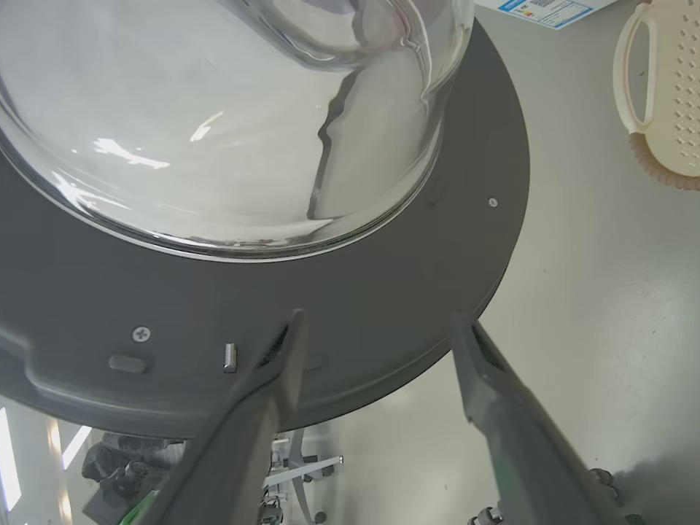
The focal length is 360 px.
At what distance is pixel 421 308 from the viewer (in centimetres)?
20.2

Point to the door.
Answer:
[194, 305]

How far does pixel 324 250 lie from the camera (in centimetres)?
20.4

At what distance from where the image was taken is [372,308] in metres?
0.198

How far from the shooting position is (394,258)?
0.686ft

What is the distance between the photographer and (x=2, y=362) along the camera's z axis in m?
0.148

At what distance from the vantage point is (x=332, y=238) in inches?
8.09
